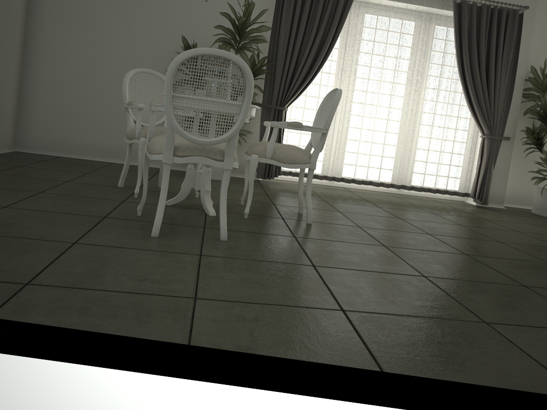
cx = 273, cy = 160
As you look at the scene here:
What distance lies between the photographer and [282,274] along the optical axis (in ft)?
7.36

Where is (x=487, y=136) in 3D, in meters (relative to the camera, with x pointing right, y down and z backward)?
(2.75, -0.30, -6.04)

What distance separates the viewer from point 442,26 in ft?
20.2

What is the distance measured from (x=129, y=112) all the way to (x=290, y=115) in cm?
242

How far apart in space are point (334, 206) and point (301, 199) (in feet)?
2.48

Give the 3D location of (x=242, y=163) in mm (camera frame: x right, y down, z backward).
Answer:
(-393, 41, -6034)

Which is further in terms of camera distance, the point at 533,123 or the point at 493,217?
the point at 533,123

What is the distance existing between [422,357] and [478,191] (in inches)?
197

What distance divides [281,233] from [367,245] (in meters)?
0.57

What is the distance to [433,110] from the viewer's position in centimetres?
617

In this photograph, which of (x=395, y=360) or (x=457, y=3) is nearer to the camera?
(x=395, y=360)

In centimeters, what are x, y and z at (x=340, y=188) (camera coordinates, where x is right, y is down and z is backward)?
(88, 37, -625)

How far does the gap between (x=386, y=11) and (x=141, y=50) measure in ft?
10.2

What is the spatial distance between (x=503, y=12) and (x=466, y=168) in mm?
2047

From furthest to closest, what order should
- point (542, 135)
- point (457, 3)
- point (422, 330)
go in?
point (542, 135)
point (457, 3)
point (422, 330)

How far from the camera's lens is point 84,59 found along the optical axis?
225 inches

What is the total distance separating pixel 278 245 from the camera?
278cm

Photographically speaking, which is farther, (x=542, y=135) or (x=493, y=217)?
(x=542, y=135)

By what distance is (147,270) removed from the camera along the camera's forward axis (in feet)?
6.71

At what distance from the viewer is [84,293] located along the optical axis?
1711 mm

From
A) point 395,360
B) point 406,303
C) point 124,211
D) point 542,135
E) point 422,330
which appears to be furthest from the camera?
point 542,135

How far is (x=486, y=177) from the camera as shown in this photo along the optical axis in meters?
6.06

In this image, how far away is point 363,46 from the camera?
19.9ft
